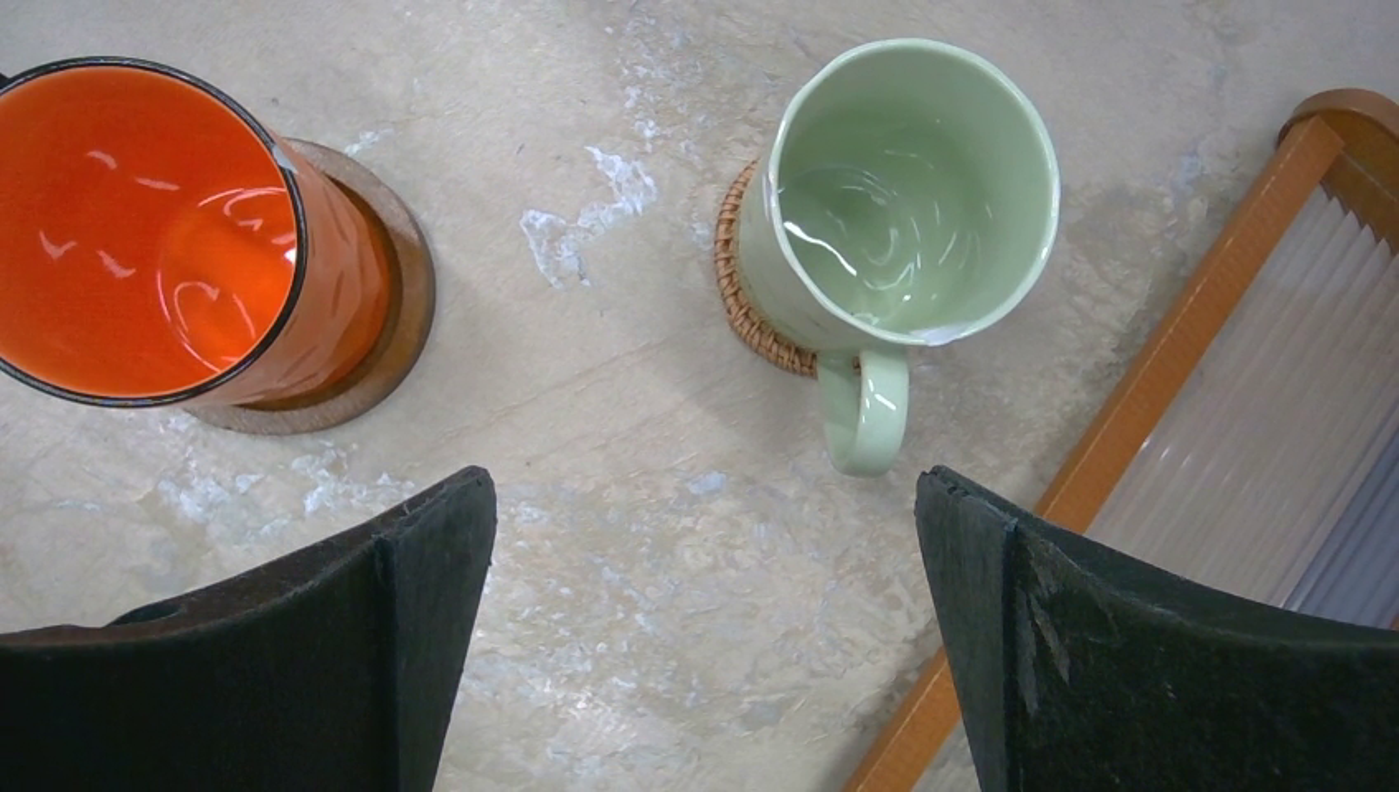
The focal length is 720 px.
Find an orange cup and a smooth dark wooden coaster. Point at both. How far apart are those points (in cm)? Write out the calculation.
Orange cup: pixel (197, 256), depth ≈ 25.0 cm
Smooth dark wooden coaster: pixel (317, 411), depth ≈ 26.4 cm
Offset in the image plane ≈ 6.5 cm
Depth offset = 26.4 - 25.0 = 1.4 cm
Total distance = √(offset in the image plane² + depth offset²) = √(6.5² + 1.4²) = 6.6 cm
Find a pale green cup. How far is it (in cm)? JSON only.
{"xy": [901, 198], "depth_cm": 27.8}
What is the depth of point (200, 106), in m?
0.187
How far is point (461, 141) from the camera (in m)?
0.279
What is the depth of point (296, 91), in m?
0.272
